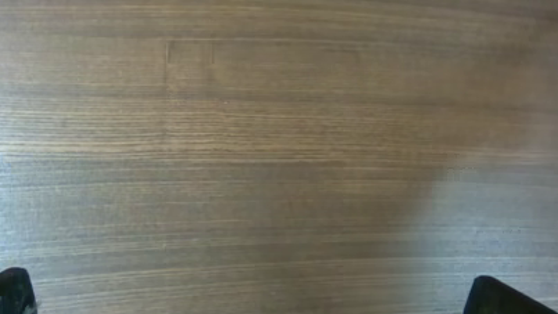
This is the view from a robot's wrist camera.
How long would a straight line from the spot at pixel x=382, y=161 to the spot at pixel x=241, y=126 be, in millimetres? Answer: 126 mm
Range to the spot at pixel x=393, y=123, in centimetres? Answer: 40.4 cm
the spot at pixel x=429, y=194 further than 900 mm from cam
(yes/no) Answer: No
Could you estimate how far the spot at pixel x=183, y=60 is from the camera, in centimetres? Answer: 36.8 cm
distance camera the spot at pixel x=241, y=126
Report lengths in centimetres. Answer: 37.0 cm
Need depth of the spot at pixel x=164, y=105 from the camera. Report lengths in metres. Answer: 0.357 m
